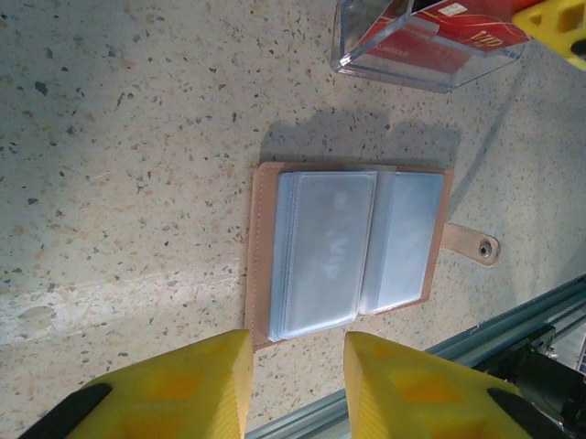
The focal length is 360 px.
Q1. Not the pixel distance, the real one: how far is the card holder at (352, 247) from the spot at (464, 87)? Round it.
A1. About 6 inches

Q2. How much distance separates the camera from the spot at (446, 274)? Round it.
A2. About 12 inches

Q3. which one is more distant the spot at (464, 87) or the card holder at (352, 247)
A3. The spot at (464, 87)

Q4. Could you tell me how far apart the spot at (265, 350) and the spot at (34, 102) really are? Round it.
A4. About 6 inches

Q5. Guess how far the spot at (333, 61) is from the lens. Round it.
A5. About 7 inches

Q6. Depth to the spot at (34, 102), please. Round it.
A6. About 5 inches

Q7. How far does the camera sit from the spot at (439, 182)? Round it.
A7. About 10 inches

